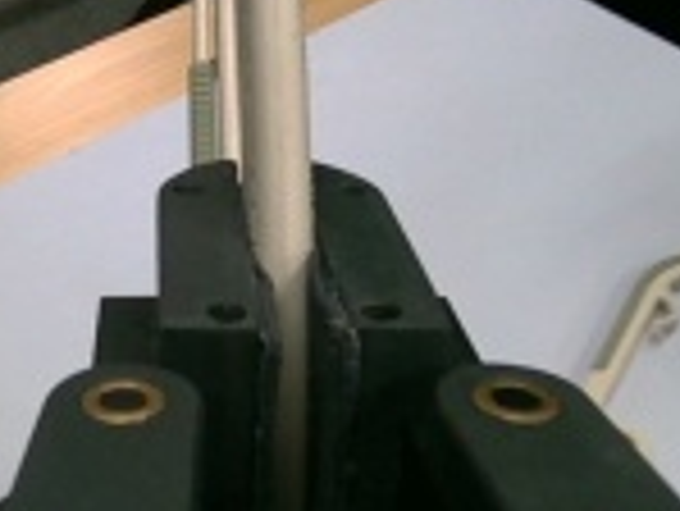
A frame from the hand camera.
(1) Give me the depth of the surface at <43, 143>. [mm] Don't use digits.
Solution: five hundred sixty-four millimetres
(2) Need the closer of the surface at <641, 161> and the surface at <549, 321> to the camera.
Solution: the surface at <549, 321>
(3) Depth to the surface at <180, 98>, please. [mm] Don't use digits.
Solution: five hundred eighty-five millimetres
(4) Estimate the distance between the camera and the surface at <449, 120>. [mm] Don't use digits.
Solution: six hundred seventeen millimetres
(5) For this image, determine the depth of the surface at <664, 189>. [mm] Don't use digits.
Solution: six hundred five millimetres
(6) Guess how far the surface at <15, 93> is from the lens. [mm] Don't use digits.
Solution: five hundred ninety-two millimetres
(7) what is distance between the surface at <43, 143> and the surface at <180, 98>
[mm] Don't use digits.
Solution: eighty-six millimetres
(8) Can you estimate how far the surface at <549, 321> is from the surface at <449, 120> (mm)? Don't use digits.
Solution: one hundred fifty-six millimetres
